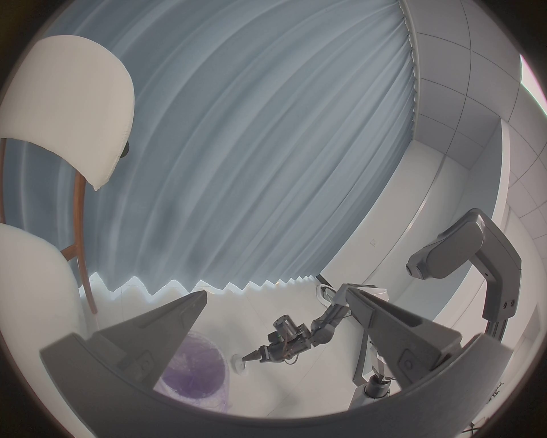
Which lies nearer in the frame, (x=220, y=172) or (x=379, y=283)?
(x=220, y=172)

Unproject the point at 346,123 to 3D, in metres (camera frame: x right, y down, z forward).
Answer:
(0.404, -0.530, 0.673)

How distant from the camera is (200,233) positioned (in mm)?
604

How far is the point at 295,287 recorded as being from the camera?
1.547 m

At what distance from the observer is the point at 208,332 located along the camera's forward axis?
0.605m

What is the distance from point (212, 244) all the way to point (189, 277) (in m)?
0.264

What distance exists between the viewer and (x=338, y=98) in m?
0.565

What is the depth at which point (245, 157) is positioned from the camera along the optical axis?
0.531m

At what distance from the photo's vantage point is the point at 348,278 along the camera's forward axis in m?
1.869

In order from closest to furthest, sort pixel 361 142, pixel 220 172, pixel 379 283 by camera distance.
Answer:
pixel 220 172, pixel 361 142, pixel 379 283

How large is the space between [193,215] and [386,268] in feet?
7.267

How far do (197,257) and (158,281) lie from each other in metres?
0.221

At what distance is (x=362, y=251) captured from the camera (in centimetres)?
183.9

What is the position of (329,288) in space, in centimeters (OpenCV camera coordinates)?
(77.3, 95.6, 185.3)

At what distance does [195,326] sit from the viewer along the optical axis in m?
0.592

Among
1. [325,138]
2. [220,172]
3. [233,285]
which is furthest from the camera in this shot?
[233,285]

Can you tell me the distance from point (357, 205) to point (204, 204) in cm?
146.2

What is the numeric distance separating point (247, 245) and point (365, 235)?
1.776 metres

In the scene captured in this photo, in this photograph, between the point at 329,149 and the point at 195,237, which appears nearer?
the point at 195,237

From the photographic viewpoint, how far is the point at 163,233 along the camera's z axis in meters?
0.494

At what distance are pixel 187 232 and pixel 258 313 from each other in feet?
2.497

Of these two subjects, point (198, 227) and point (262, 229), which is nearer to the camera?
point (198, 227)

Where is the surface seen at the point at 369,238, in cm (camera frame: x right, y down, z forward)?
(133.5, 26.3, 181.5)
